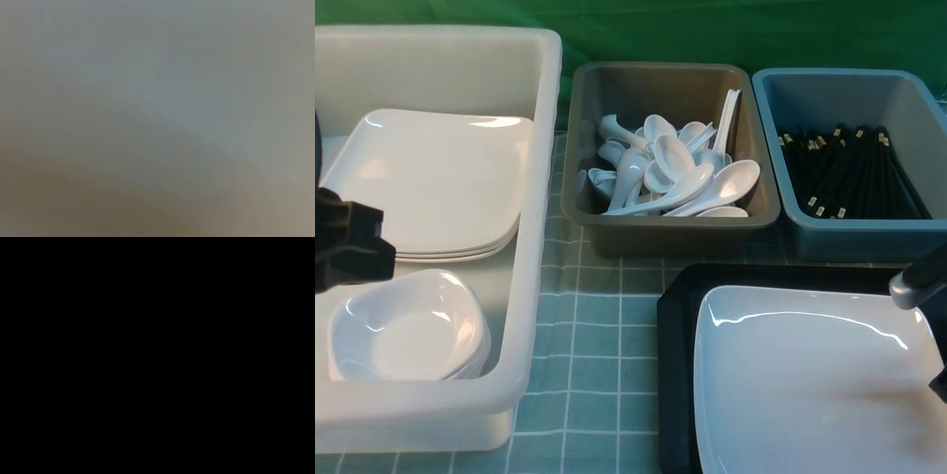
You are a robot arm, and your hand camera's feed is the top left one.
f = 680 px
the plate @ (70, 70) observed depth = 0.107 meters.
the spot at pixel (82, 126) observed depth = 0.109 meters.
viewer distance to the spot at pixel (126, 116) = 0.110 meters.
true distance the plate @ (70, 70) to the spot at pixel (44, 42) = 0.005 meters.
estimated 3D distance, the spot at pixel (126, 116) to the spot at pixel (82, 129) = 0.007 meters.
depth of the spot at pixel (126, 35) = 0.106 meters.
